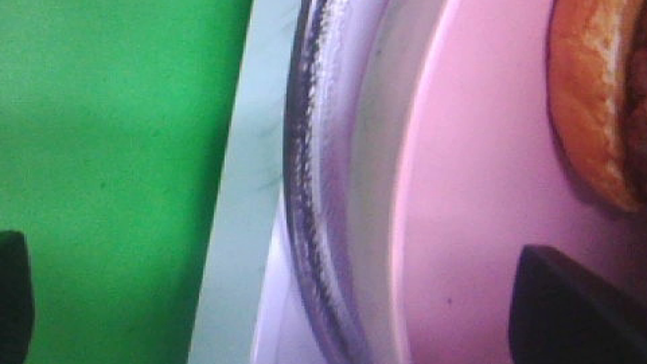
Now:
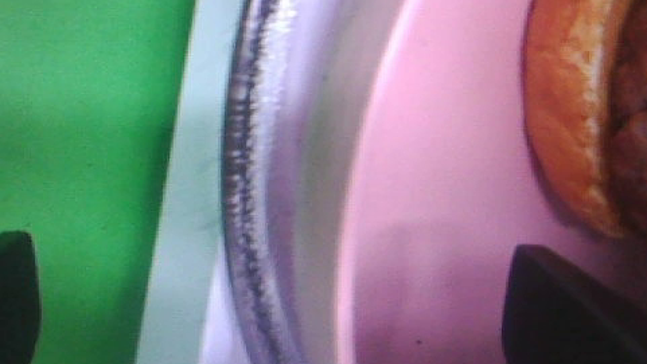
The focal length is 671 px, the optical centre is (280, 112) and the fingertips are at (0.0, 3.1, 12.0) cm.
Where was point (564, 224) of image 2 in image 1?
[582, 203]
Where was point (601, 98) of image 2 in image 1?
[619, 80]
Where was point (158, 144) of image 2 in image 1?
[217, 135]
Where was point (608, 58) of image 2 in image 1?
[625, 44]
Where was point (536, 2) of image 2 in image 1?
out of view
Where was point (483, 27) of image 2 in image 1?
[512, 15]
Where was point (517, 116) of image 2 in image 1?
[541, 99]
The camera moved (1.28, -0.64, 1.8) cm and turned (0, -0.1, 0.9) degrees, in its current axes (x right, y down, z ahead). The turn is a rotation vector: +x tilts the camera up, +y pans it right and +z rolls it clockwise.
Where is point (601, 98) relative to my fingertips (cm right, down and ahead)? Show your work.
Match in image 1: (619, 80)
Lens distortion: small
Without the rotation = (619, 80) rotated by (0, 0.1, -0.9) degrees = (620, 75)
Shift in y = 75 − 98 = -23 px
Pixels from centre = 75 − 112 = -37 px
Depth = (focal length × move down − pixels from centre × move ahead) ÷ shift = (671 × (-0.64) − (-37) × 1.8) ÷ (-23) = (-429.44 − (-66.6)) ÷ (-23) = -362.84 ÷ (-23) = 15.8 cm
Right of the camera = (x − centre x) × depth ÷ focal length = (601 − 280) × 15.8 ÷ 671 = 7.6 cm
Down from the camera = (y − centre y) × depth ÷ focal length = (98 − 112) × 15.8 ÷ 671 = -0.3 cm
Offset = (right, down, depth) − fingertips = (7.6, -0.3, 15.8) − (0.0, 3.1, 12.0) = (7.6, -3.4, 3.8) cm
If I closed now, would that point be between the fingertips? no
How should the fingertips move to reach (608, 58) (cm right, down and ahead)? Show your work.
Match in image 1: (625, 44)
Lens distortion: small
Without the rotation = (625, 44) rotated by (0, 0.1, -0.9) degrees = (625, 39)
Shift in y = 39 − 58 = -19 px
Pixels from centre = 39 − 112 = -73 px
Depth = (focal length × move down − pixels from centre × move ahead) ÷ shift = (671 × (-0.64) − (-73) × 1.8) ÷ (-19) = (-429.44 − (-131.4)) ÷ (-19) = -298.04 ÷ (-19) = 15.7 cm
Right of the camera = (x − centre x) × depth ÷ focal length = (608 − 280) × 15.7 ÷ 671 = 7.7 cm
Down from the camera = (y − centre y) × depth ÷ focal length = (58 − 112) × 15.7 ÷ 671 = -1.3 cm
Offset = (right, down, depth) − fingertips = (7.7, -1.3, 15.7) − (0.0, 3.1, 12.0) = (7.7, -4.4, 3.7) cm
If I closed now, would that point be between the fingertips? no
